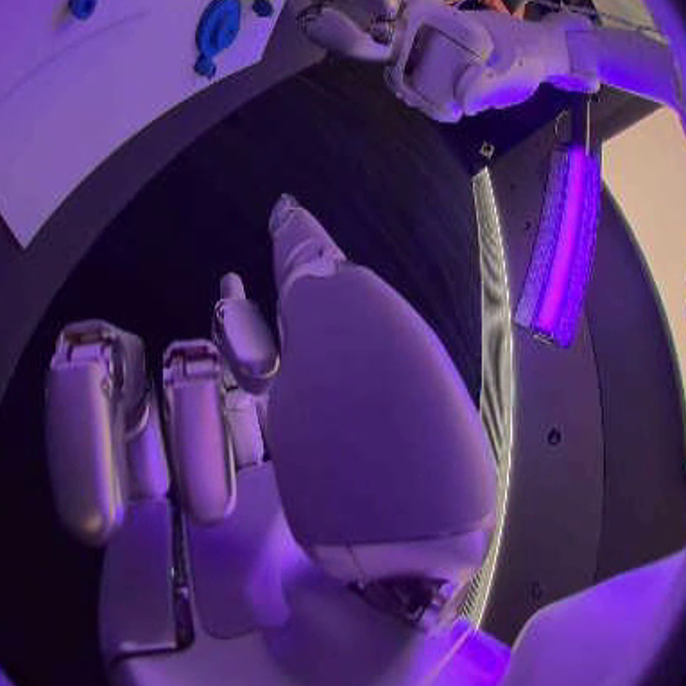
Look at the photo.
what is distance of the spot at column 163, row 99 to the camera
Measure in mm. Digits only. -> 153
what is distance of the spot at column 122, row 167 to the camera
Measure in mm. Digits only. -> 165
what is distance of the spot at column 151, row 115 to the camera
Measure in mm. Digits only. -> 152
